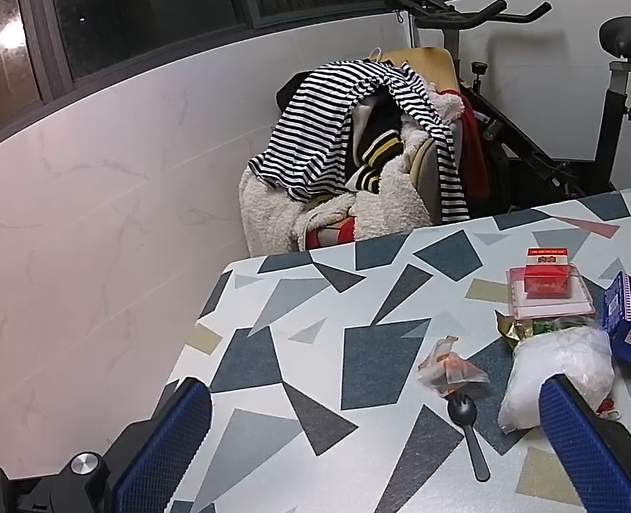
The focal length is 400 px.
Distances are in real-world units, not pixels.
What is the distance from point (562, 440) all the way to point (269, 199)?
1.064 meters

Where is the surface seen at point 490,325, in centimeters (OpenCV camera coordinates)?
(21.6, 8.6, 46.5)

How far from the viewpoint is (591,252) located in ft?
1.675

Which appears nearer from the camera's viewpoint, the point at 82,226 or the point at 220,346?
the point at 220,346

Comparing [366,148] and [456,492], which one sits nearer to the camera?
[456,492]

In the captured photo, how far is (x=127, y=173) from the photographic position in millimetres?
1044

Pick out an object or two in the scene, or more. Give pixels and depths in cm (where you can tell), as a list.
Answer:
- black plastic spoon [469, 434]: 34.1 cm
- red box [548, 276]: 41.8 cm
- small orange-white wrapper [450, 365]: 38.7 cm
- clothes-piled chair [361, 155]: 98.0 cm
- exercise bike [604, 135]: 89.9 cm
- white plastic bag [558, 368]

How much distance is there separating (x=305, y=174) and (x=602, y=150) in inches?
34.02

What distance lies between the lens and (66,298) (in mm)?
994

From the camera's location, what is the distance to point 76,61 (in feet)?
3.270

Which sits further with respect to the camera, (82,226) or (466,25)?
(82,226)

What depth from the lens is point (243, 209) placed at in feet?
3.888

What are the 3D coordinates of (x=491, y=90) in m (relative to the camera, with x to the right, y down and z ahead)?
(0.679, -0.665, 1.396)

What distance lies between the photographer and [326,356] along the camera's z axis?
1.688ft

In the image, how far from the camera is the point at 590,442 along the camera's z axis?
69 mm

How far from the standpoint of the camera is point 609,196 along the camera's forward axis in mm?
636

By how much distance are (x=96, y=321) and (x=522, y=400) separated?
113.1 centimetres

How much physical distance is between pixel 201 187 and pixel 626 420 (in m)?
1.177
